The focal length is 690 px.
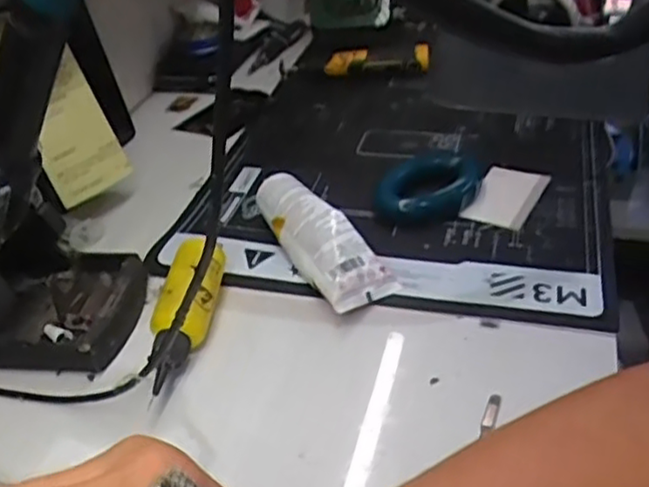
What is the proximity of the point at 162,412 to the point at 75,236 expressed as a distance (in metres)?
0.213

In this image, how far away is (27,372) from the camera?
44.9cm

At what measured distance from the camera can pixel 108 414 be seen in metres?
0.417

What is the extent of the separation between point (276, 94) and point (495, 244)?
1.251ft

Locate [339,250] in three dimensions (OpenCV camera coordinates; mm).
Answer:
(11, 5, 483)

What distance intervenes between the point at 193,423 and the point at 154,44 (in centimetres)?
55.0

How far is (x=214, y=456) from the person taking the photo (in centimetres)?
39.1

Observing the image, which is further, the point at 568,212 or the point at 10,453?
the point at 568,212

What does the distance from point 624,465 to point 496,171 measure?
0.361 m

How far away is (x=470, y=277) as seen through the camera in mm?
487

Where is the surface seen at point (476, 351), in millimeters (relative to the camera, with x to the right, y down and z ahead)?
(97, 69, 438)

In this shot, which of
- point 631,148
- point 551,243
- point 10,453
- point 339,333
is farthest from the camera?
point 631,148

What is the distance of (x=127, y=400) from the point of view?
0.421 meters

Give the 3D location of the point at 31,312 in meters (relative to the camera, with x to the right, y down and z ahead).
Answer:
(-0.208, 0.049, 0.488)

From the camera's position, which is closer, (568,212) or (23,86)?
(23,86)

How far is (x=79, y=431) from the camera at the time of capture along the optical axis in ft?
1.337

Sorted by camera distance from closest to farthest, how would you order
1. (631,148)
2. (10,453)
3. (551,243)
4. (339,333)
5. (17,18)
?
(17,18), (10,453), (339,333), (551,243), (631,148)

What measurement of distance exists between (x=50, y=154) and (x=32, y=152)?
160mm

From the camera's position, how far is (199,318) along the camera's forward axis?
0.448 metres

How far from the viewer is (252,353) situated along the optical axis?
1.490 feet

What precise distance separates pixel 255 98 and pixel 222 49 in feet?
0.315

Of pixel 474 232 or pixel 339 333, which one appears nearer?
pixel 339 333

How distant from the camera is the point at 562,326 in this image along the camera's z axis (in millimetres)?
443
